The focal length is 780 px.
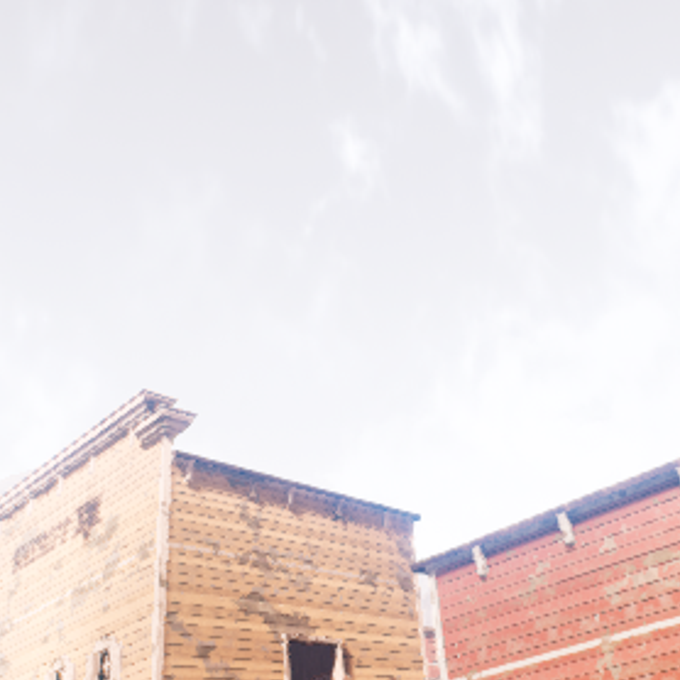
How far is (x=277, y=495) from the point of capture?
19.9 meters

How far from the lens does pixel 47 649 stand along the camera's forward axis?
63.5 ft

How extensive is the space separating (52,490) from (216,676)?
8.24 m

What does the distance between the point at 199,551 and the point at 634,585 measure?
33.4 ft

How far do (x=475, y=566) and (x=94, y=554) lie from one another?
10.3 metres

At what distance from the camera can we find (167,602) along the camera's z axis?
1655 centimetres

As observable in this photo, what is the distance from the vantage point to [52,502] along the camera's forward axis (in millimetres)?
21981

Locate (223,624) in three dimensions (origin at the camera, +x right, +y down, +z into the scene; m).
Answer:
(-2.45, 6.31, 17.13)

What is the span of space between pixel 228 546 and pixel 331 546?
3.19 meters

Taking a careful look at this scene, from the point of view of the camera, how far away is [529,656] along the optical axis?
1159 centimetres

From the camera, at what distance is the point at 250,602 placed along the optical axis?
58.5 feet

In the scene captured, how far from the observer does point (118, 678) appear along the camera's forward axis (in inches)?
648

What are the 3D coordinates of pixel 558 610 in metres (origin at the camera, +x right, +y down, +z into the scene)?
(3.42, 4.25, 11.48)

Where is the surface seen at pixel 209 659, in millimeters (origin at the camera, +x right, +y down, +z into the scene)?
(-2673, 6814, 16518)

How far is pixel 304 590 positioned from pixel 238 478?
319cm

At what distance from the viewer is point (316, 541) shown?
2004 centimetres

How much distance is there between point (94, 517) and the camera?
65.3 feet
